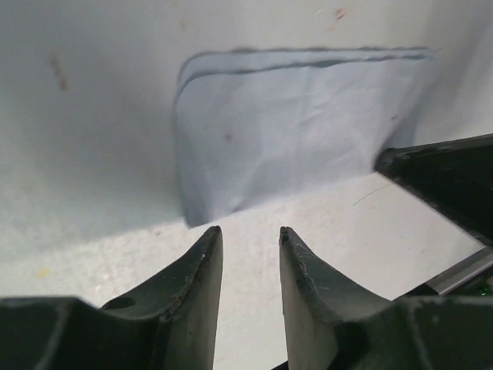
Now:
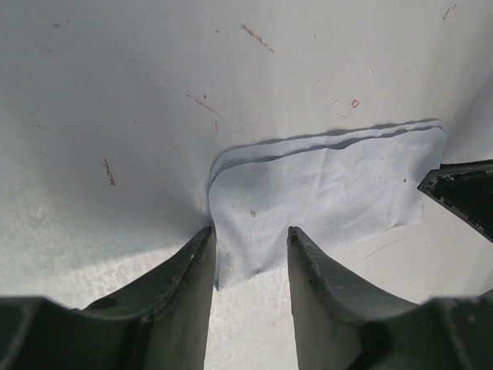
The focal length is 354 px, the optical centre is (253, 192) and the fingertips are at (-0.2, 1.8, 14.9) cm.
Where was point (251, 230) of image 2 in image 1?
[226, 159]
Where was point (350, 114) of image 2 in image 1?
[334, 27]
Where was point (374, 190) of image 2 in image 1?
[361, 125]
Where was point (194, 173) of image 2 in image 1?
[161, 79]
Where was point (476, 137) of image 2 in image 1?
[468, 74]
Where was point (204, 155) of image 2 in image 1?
[170, 59]
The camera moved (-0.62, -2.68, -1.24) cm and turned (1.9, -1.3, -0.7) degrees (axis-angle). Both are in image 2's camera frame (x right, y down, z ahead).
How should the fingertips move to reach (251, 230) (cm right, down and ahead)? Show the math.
Same point in image 1: (226, 159)
Lens distortion: small
Corrected for the turn = (226, 159) rotated by (-1.9, 1.3, 0.7) degrees = (234, 171)
Disparity in y = 171 - 230 = -59 px
Pixels from centre = 171 - 192 = -21 px
Depth = (focal length * move down - pixels from centre * move ahead) / disparity = (354 * (-2.68) - (-21) * (-1.24)) / (-59) = (-948.72 - 26.04) / (-59) = -974.76 / (-59) = 16.5 cm
Right of the camera = (x - centre x) * depth / focal length = (251 - 253) * 16.5 / 354 = -0.1 cm
Down from the camera = (y - centre y) * depth / focal length = (230 - 192) * 16.5 / 354 = 1.8 cm
From the fingertips = (right, down, depth) - fingertips = (-0.1, 1.8, 16.5) - (-0.2, 1.8, 14.9) = (0.1, 0.0, 1.6) cm
Is that point where the fingertips would close? maybe
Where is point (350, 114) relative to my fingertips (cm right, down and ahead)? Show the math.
Same point in image 1: (334, 27)
Lens distortion: small
Corrected for the turn = (334, 27) rotated by (-1.9, 1.3, 0.7) degrees = (343, 41)
Disparity in y = 41 - 114 = -73 px
Pixels from centre = 41 - 192 = -151 px
Depth = (focal length * move down - pixels from centre * move ahead) / disparity = (354 * (-2.68) - (-151) * (-1.24)) / (-73) = (-948.72 - 187.24) / (-73) = -1135.96 / (-73) = 15.6 cm
Right of the camera = (x - centre x) * depth / focal length = (350 - 253) * 15.6 / 354 = 4.3 cm
Down from the camera = (y - centre y) * depth / focal length = (114 - 192) * 15.6 / 354 = -3.4 cm
From the fingertips = (right, down, depth) - fingertips = (4.3, -3.4, 15.6) - (-0.2, 1.8, 14.9) = (4.5, -5.2, 0.7) cm
Is that point where the fingertips would close? no
